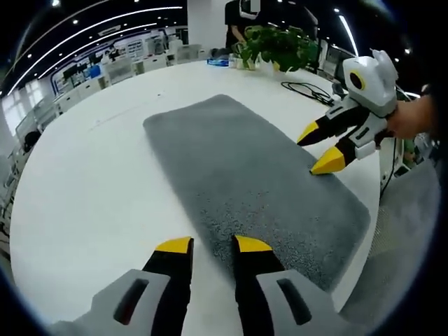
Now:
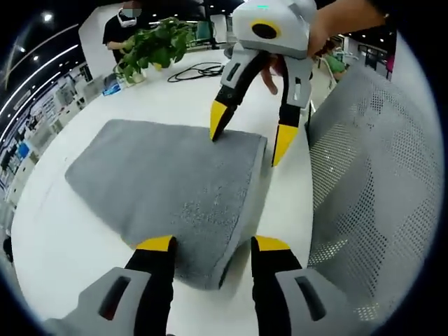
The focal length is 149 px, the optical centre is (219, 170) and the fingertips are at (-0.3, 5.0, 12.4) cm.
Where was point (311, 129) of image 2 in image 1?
[383, 197]
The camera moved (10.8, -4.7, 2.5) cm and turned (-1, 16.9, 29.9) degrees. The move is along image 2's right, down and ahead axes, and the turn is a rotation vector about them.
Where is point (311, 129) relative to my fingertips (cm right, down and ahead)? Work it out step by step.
Same point in image 1: (383, 197)
Lens distortion: too large to triangulate
Estimated depth: about 22.1 cm
Right of the camera: about 16.3 cm
Down from the camera: about -7.2 cm
Offset = (right, down, depth) - fingertips = (16.3, -7.2, 22.1) - (-0.3, 5.0, 12.4) = (16.6, -12.2, 9.7) cm
If I closed now, would that point be between the fingertips? no
